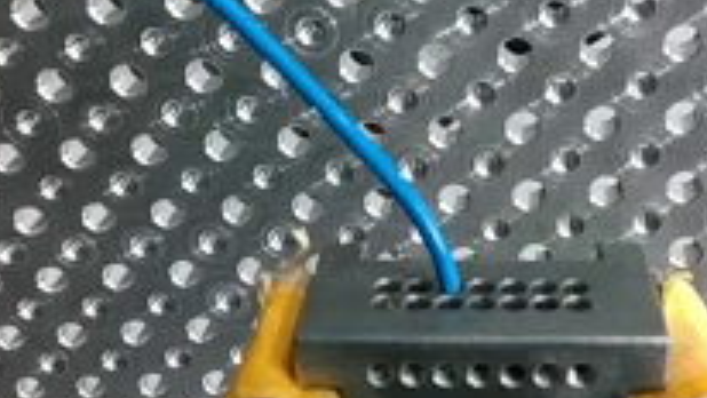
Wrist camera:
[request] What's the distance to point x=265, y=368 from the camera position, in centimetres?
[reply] approx. 12.0 centimetres
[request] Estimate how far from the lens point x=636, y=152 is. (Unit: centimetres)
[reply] approx. 25.6 centimetres
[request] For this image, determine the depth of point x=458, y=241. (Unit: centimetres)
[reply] approx. 28.0 centimetres
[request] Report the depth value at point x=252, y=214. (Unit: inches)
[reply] approx. 11.4 inches
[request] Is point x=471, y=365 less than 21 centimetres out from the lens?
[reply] yes
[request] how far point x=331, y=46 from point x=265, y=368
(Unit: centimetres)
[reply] approx. 14.9 centimetres
